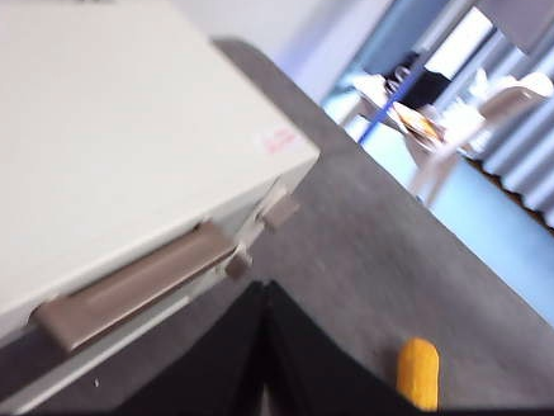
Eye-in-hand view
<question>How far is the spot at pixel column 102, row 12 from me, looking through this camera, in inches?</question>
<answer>Approximately 17.4 in.</answer>
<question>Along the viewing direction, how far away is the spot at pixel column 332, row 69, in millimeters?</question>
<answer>Estimated at 1615 mm.</answer>
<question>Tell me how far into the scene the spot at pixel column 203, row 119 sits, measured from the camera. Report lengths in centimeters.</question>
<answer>I'd estimate 41.8 cm.</answer>
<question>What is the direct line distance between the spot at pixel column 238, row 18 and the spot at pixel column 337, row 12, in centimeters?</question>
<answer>Around 39.7 cm.</answer>
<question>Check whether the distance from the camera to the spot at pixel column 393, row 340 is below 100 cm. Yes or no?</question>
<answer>yes</answer>
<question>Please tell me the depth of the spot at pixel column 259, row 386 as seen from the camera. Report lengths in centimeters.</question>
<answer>The spot at pixel column 259, row 386 sits about 11.4 cm away.</answer>
